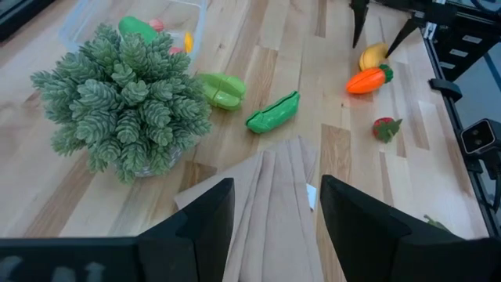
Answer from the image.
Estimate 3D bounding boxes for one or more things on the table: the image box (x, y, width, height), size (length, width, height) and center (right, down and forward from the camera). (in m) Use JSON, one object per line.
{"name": "green potted plant", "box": [31, 24, 180, 159], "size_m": [0.131, 0.128, 0.147], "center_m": [-0.111, -0.021, 0.253]}

